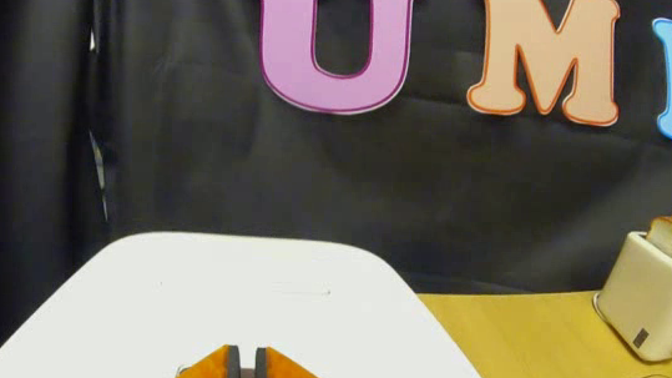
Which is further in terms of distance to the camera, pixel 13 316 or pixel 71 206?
pixel 71 206

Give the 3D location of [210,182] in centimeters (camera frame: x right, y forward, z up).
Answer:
(-22.4, 68.7, 1.2)

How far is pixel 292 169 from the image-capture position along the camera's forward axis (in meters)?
0.675

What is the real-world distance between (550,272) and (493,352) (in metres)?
0.346

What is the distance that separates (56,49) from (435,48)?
672 mm

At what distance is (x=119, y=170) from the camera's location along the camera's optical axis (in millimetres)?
706

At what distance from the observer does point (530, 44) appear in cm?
60.1

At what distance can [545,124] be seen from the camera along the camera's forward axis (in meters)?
0.644

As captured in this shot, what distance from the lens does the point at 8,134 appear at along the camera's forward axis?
19.04 inches

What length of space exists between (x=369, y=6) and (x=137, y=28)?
438mm

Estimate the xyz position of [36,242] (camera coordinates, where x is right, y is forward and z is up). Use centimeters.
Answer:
(-54.4, 57.9, -12.1)

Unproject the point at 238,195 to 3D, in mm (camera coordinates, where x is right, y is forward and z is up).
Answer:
(-171, 687, -13)

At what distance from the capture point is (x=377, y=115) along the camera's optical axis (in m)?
0.651

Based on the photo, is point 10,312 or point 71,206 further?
point 71,206

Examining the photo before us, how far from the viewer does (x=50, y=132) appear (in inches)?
22.69

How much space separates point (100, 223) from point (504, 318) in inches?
31.86

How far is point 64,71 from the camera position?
57.8 cm

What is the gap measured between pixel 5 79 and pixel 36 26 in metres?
0.125

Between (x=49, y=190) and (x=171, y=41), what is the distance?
398mm

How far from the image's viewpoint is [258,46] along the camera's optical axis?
0.641 meters
